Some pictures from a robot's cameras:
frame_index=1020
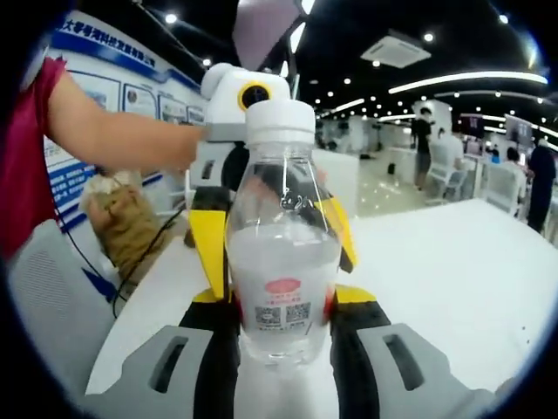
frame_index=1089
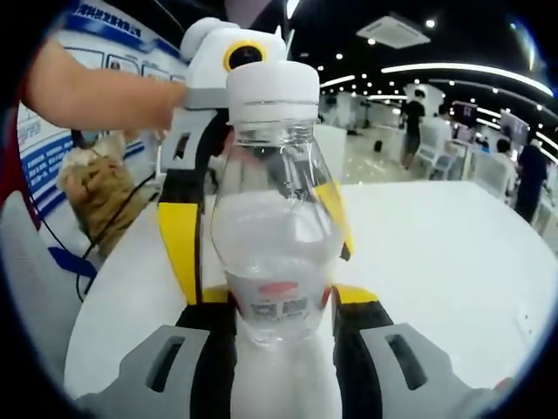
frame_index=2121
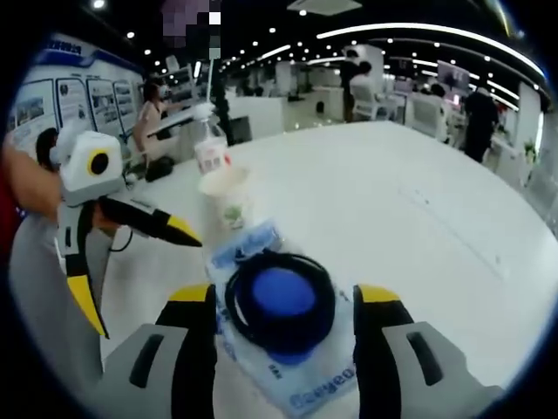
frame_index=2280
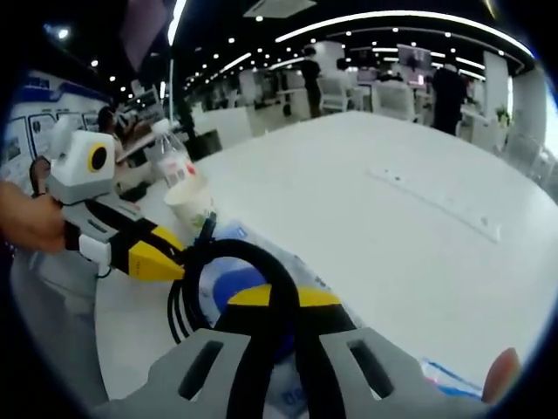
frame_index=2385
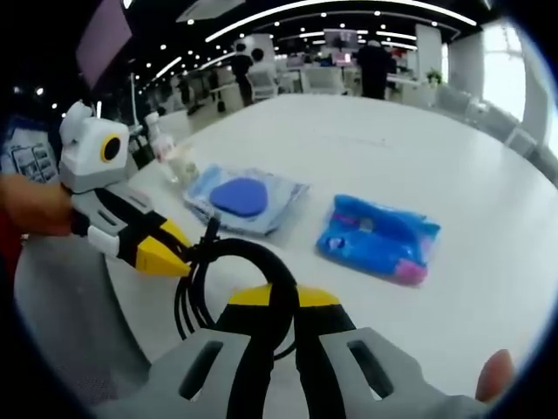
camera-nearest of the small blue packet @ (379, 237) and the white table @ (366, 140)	The small blue packet.
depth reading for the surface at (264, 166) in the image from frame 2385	37.0 centimetres.
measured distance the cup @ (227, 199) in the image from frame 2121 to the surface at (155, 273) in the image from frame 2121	15.6 centimetres.
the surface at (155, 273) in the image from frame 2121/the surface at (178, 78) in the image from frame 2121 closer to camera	The surface at (155, 273) in the image from frame 2121.
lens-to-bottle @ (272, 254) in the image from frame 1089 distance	6.3 centimetres.
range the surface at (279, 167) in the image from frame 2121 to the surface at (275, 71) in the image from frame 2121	487.6 centimetres.
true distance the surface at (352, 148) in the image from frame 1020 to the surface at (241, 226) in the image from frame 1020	519.0 centimetres.
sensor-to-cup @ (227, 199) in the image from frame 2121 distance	21.2 centimetres.
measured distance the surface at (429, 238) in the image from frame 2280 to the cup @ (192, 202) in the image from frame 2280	30.7 centimetres.
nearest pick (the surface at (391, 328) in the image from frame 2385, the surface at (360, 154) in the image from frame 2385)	The surface at (391, 328) in the image from frame 2385.
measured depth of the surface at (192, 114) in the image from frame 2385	406.7 centimetres.
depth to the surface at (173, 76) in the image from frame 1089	225.5 centimetres.
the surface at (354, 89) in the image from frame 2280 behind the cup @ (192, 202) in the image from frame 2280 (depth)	259.2 centimetres.
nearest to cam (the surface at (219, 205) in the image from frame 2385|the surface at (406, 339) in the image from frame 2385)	The surface at (406, 339) in the image from frame 2385.
